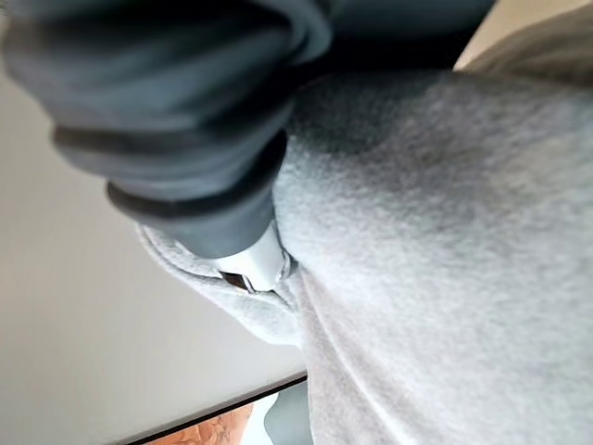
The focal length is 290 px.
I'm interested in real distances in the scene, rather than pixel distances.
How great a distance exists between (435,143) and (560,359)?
5.3 centimetres

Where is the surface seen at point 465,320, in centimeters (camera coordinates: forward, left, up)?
(7.0, -4.3, -2.0)

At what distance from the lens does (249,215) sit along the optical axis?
0.265 feet

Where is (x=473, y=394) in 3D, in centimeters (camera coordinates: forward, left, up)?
(7.6, -4.9, -4.0)

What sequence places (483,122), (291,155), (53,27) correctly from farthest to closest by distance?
1. (291,155)
2. (483,122)
3. (53,27)

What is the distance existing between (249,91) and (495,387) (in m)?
0.088

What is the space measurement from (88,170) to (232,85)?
0.038 m

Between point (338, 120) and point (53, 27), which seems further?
point (338, 120)

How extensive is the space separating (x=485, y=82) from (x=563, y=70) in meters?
0.016

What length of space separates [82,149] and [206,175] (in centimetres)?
2.5

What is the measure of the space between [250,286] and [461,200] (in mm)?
84

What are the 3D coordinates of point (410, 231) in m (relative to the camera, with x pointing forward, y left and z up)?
(0.070, -0.030, 0.001)

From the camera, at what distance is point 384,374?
3.78 inches

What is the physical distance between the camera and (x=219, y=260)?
0.101 metres

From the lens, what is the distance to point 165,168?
0.059 meters

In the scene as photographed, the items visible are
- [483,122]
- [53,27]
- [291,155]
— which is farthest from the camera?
[291,155]

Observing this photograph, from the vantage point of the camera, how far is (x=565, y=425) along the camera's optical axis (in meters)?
0.063

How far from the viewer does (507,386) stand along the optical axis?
0.069 metres

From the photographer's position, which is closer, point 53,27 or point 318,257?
point 53,27

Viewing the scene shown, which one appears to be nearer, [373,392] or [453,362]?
[453,362]

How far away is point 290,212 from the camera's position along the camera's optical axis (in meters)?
0.092

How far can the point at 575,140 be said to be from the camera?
0.179ft

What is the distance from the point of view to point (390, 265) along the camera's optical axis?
0.076 meters
